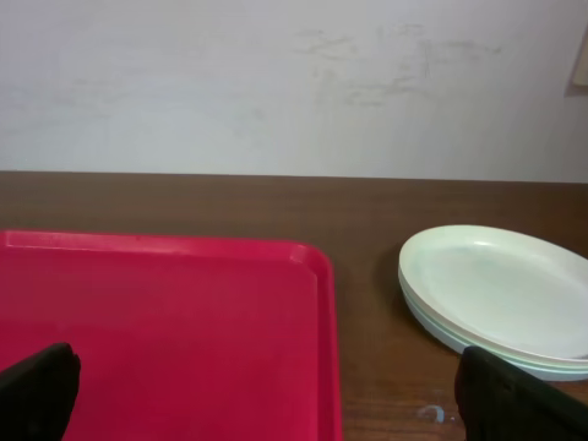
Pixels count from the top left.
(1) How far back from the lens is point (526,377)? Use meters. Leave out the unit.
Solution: 0.078
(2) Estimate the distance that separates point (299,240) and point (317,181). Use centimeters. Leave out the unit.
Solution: 16.3
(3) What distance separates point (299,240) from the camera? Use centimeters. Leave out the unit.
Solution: 45.8
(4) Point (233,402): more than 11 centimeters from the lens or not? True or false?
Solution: true
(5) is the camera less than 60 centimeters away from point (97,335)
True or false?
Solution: true
